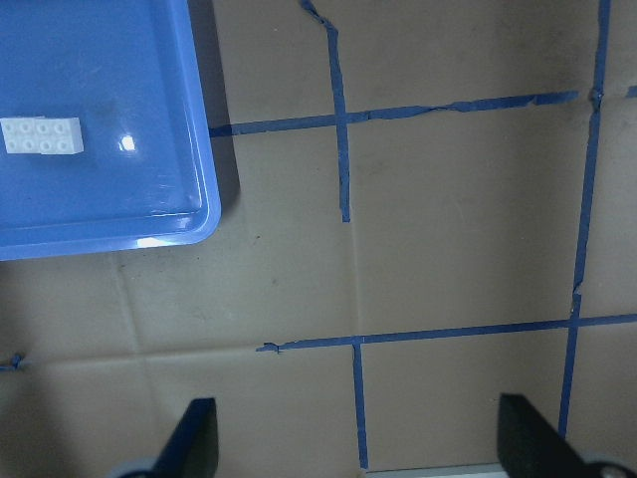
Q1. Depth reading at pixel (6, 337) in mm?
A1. 521 mm

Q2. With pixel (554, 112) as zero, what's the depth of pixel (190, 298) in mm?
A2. 69 mm

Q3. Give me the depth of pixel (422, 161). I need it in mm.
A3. 449 mm

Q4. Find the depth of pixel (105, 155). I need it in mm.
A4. 451 mm

